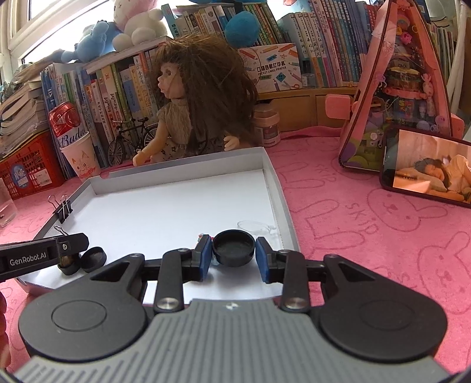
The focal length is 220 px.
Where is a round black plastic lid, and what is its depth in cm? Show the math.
Pixel: (232, 246)
Opposite edges: (233, 229), (233, 267)
Size in the image = 267 - 229 = 38 px
Real size ≈ 2.9 cm
Distance = focal length * real size / size in the image = 220 * 2.9 / 38 = 16.8 cm
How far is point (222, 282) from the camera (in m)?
0.17
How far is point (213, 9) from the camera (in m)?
0.36
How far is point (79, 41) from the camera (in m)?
0.36
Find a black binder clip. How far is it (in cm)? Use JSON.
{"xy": [62, 210], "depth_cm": 25.2}
